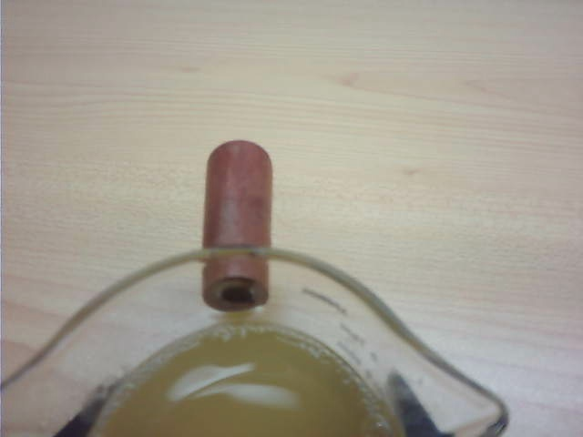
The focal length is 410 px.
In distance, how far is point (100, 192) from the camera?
0.168 metres

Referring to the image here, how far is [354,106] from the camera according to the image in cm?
21.7

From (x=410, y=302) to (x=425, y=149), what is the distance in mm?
85

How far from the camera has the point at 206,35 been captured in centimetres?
27.8

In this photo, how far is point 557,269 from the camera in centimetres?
14.3

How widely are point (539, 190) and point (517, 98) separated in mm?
77

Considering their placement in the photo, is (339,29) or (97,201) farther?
(339,29)

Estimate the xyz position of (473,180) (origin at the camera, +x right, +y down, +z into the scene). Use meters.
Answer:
(0.074, -0.015, 0.175)

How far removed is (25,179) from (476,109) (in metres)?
0.214

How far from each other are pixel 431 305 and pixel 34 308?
0.125 m

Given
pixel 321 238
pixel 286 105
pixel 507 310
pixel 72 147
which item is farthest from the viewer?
pixel 286 105

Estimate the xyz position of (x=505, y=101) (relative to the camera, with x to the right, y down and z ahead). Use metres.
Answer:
(0.111, -0.062, 0.221)

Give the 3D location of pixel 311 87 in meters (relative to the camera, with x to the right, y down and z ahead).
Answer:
(0.008, -0.072, 0.230)

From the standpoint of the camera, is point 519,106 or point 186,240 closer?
point 186,240

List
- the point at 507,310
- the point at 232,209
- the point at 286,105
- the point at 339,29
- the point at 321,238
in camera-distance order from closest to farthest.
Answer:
the point at 232,209
the point at 507,310
the point at 321,238
the point at 286,105
the point at 339,29

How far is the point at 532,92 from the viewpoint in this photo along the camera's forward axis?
0.228m

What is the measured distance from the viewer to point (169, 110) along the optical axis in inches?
8.34

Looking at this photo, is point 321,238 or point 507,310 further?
point 321,238

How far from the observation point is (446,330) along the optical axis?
12.6 centimetres

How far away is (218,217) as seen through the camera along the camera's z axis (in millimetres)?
96

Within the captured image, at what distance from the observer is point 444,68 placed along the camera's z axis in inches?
9.75

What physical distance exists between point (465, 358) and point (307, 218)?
0.235ft

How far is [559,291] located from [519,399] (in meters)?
0.043
